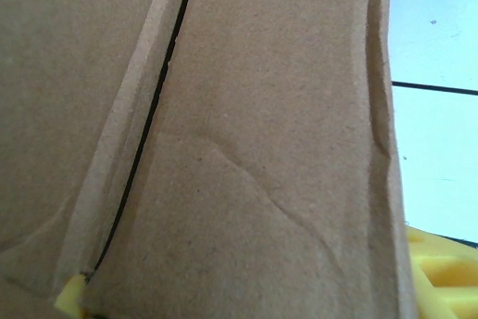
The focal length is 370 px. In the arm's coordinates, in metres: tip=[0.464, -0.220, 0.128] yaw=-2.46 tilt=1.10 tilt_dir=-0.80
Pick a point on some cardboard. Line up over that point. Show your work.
Cardboard: at (259, 159)
Where the gripper would land: (253, 238)
Offset right in the image ≈ 0.008 m
Offset up in the image ≈ 0.002 m
Image right, in the arm's axes = (cos(yaw), sin(yaw)) = (cos(-2.46), sin(-2.46)) = (-0.777, -0.630)
Image up, in the arm's axes = (-sin(yaw), cos(yaw)) = (0.630, -0.777)
Move = offset right × image right + offset up × image up = 0.008 × (-0.777, -0.630) + 0.002 × (0.630, -0.777) = (-0.005, -0.007) m
New position = tip + move = (0.464, -0.220) + (-0.005, -0.007) = (0.459, -0.227) m
Length of the move = √((-0.005)² + (-0.007)²) = 0.009 m
Lined up to begin with (within 0.02 m)? 0.009 < 0.02, so yes
